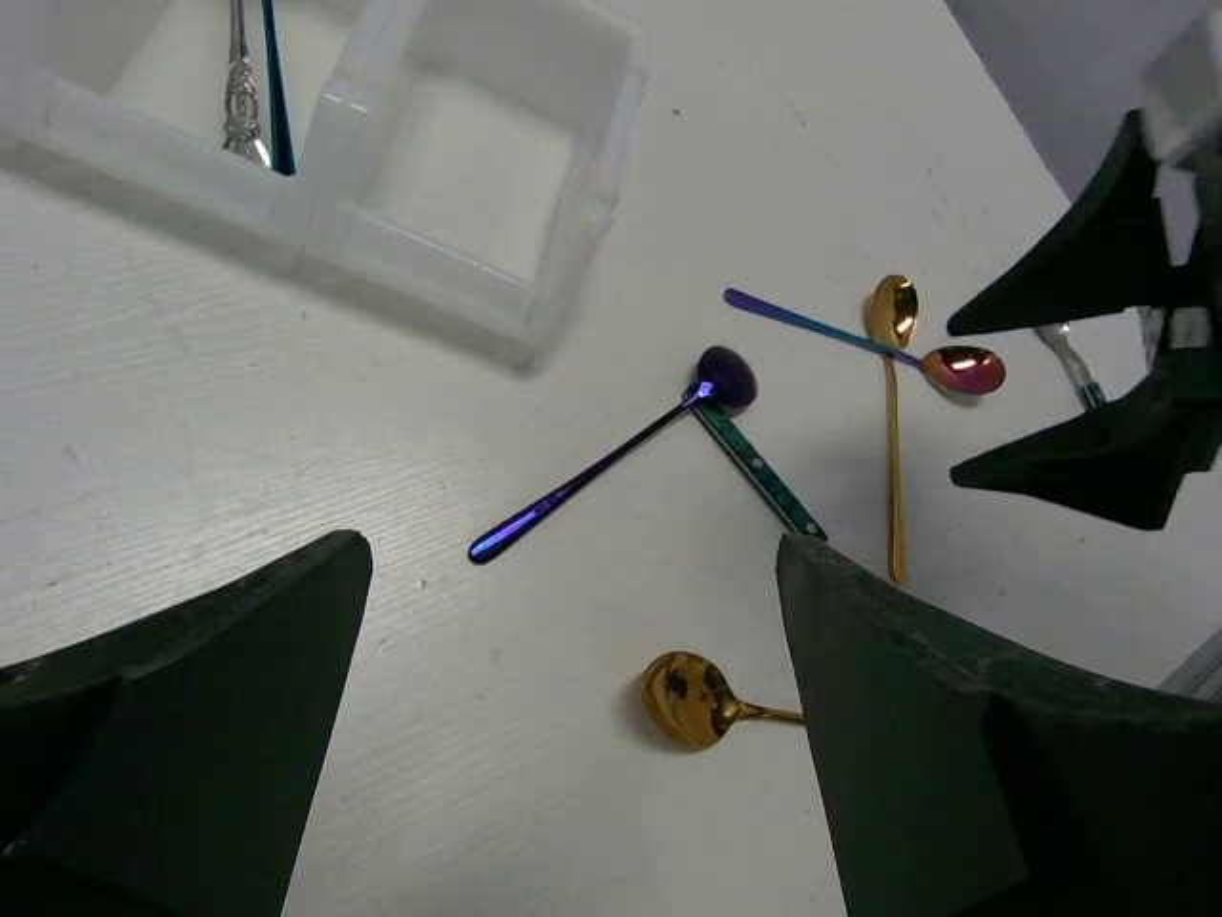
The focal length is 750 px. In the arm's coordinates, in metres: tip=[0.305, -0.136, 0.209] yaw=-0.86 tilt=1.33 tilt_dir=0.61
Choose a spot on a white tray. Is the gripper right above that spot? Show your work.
White tray: pixel (461, 125)
Going straight down, the gripper lands at: (400, 683)
Offset right in the image ≈ -0.004 m
Offset up in the image ≈ 0.304 m
Image right, in the arm's axes = (cos(yaw), sin(yaw)) = (cos(-0.86), sin(-0.86)) = (0.652, -0.758)
Image up, in the arm's axes = (-sin(yaw), cos(yaw)) = (0.758, 0.652)
Move = offset right × image right + offset up × image up = -0.004 × (0.652, -0.758) + 0.304 × (0.758, 0.652) = (0.228, 0.201) m
Goal = tip + move = (0.305, -0.136) + (0.228, 0.201) = (0.533, 0.065) m
Distance to move = √(0.228² + 0.201²) = 0.304 m
Lined up (within 0.02 m)? 0.304 ≥ 0.02, so no
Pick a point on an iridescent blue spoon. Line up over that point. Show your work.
Iridescent blue spoon: pixel (728, 386)
Going straight down, the gripper lands at: (400, 683)
Offset right in the image ≈ 0.159 m
Offset up in the image ≈ 0.168 m
Image right, in the arm's axes = (cos(yaw), sin(yaw)) = (cos(-0.86), sin(-0.86)) = (0.652, -0.758)
Image up, in the arm's axes = (-sin(yaw), cos(yaw)) = (0.758, 0.652)
Move = offset right × image right + offset up × image up = 0.159 × (0.652, -0.758) + 0.168 × (0.758, 0.652) = (0.231, -0.011) m
Goal = tip + move = (0.305, -0.136) + (0.231, -0.011) = (0.536, -0.147) m
Distance to move = √(0.231² + (-0.011)²) = 0.231 m
Already lined up (within 0.02 m)? 0.231 ≥ 0.02, so no
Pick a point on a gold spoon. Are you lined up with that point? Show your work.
Gold spoon: pixel (690, 698)
Going straight down, the gripper lands at: (400, 683)
Offset right in the image ≈ 0.124 m
Offset up in the image ≈ -0.001 m
Image right, in the arm's axes = (cos(yaw), sin(yaw)) = (cos(-0.86), sin(-0.86)) = (0.652, -0.758)
Image up, in the arm's axes = (-sin(yaw), cos(yaw)) = (0.758, 0.652)
Move = offset right × image right + offset up × image up = 0.124 × (0.652, -0.758) + (-0.001) × (0.758, 0.652) = (0.080, -0.095) m
Goal = tip + move = (0.305, -0.136) + (0.080, -0.095) = (0.385, -0.231) m
Distance to move = √(0.080² + (-0.095)²) = 0.124 m
Lined up (within 0.02 m)? 0.124 ≥ 0.02, so no
